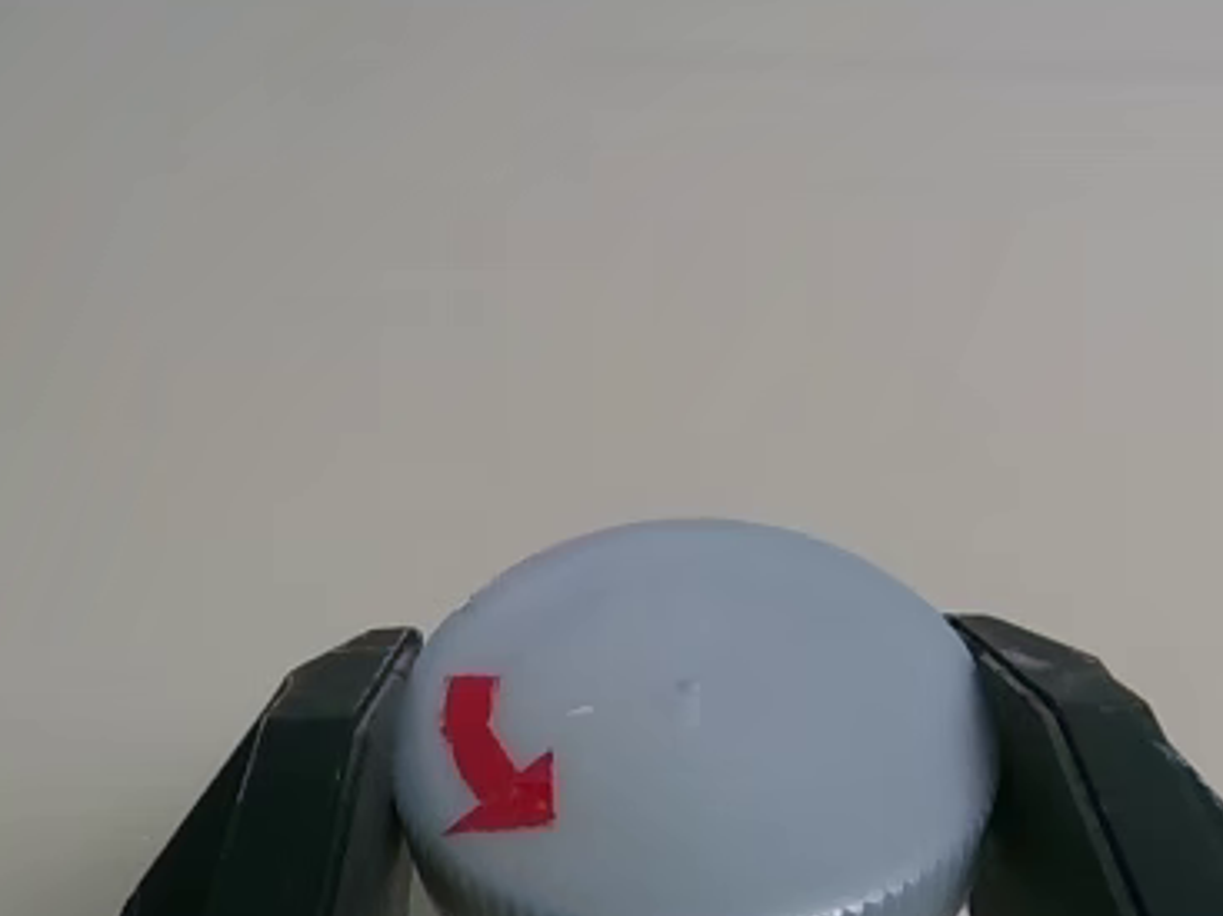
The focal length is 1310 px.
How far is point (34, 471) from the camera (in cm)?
31.4
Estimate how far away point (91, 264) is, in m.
0.375
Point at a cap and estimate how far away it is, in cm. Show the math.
Pixel: (694, 774)
Endpoints: (398, 771), (994, 771)
Size in the image = 994 - 398 = 596 px
Actual size ≈ 4.8 cm
Depth = focal length * actual size / size in the image = 1310 * 4.8 / 596 = 10.6 cm
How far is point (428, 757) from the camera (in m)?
0.106
